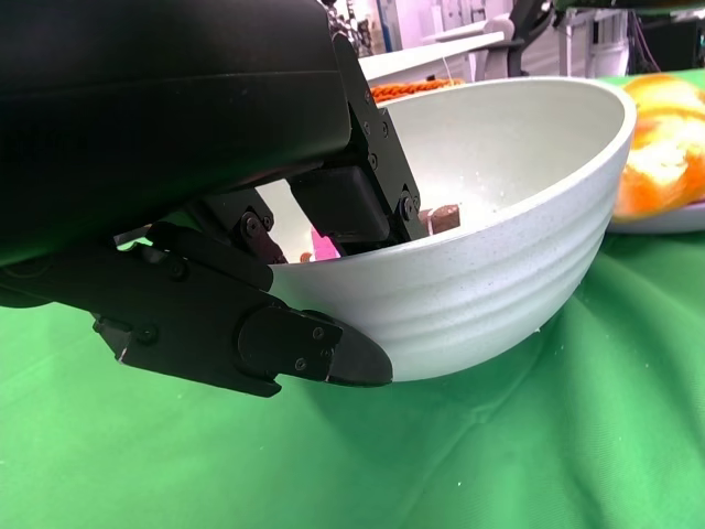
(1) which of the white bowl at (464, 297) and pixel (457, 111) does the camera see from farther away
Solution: pixel (457, 111)
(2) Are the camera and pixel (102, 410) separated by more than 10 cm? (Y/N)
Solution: Y
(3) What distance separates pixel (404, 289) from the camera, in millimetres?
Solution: 116
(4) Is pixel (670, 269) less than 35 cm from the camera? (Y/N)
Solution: Y
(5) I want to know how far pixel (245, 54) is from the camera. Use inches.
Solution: 2.6
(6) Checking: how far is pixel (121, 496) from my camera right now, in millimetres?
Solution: 181
